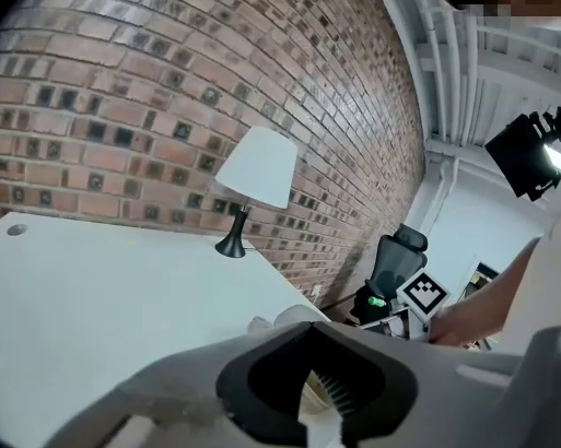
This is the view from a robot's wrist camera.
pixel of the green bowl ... No green bowl in view.
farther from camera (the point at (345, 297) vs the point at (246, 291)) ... point at (345, 297)
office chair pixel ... (399, 256)
